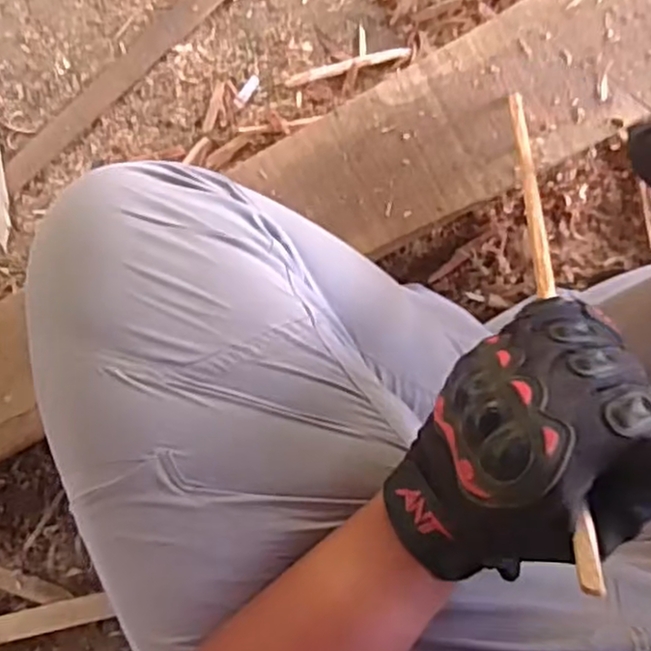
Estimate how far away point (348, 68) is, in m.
0.61
